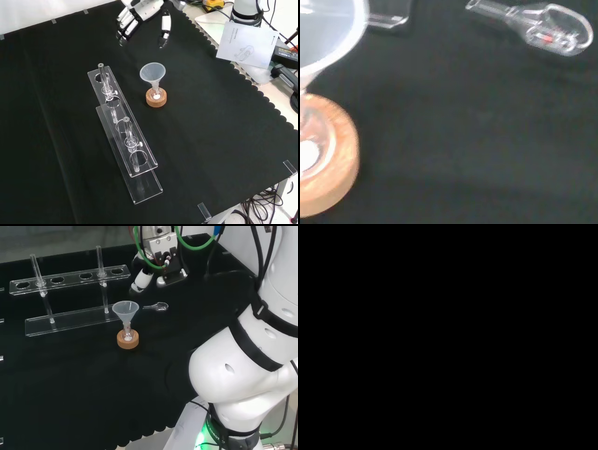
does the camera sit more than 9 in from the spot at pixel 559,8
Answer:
yes
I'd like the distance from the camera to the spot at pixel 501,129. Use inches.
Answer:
14.6
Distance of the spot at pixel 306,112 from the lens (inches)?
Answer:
11.2
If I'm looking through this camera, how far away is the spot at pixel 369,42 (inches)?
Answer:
15.3
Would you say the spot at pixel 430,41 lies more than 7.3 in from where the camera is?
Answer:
yes
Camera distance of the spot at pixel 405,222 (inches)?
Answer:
12.7
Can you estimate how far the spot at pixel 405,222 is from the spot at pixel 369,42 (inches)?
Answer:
6.0
